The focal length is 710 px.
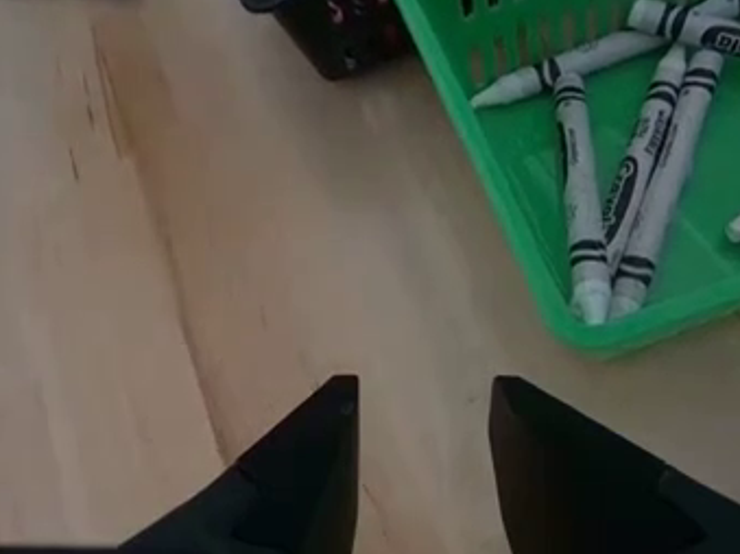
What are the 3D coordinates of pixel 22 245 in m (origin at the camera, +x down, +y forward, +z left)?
(-0.011, 0.236, 0.117)

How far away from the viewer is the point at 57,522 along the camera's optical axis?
0.193 metres

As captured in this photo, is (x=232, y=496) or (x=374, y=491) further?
(x=374, y=491)

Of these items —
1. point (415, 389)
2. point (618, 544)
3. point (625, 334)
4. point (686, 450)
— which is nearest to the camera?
point (618, 544)

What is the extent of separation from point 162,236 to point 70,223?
0.036 m

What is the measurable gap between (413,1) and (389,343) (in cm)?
8.7

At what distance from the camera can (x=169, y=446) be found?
0.195 m

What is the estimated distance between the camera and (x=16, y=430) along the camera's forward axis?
0.681ft

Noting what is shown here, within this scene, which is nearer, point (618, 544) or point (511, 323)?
point (618, 544)

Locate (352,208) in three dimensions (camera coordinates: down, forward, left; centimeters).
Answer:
(-2.1, 21.4, 0.5)

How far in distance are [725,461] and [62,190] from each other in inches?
8.55

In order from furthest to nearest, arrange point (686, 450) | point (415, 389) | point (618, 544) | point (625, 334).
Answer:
1. point (415, 389)
2. point (686, 450)
3. point (625, 334)
4. point (618, 544)

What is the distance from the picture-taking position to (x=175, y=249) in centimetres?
22.2

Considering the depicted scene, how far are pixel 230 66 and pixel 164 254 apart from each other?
0.073 meters

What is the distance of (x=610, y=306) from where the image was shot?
0.156 meters

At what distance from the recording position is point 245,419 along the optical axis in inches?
7.62

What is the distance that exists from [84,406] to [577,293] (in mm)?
143

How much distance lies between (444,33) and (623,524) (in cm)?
15.7

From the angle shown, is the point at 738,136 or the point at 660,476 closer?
the point at 660,476

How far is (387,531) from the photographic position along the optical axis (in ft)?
0.569

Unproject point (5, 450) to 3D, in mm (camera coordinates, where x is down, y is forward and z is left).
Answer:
(51, 206, 107)

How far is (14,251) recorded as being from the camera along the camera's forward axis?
9.29 inches

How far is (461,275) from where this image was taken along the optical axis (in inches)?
7.78
